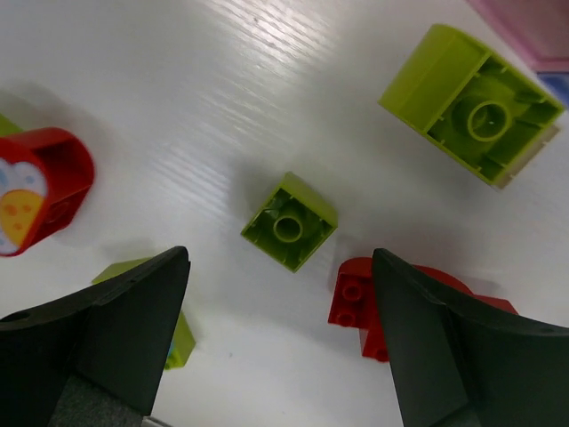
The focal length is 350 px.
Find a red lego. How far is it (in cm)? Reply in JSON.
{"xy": [46, 165], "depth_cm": 15.3}
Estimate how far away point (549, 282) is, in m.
0.174
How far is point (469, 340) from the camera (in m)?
0.066
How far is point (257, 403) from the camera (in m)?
0.229
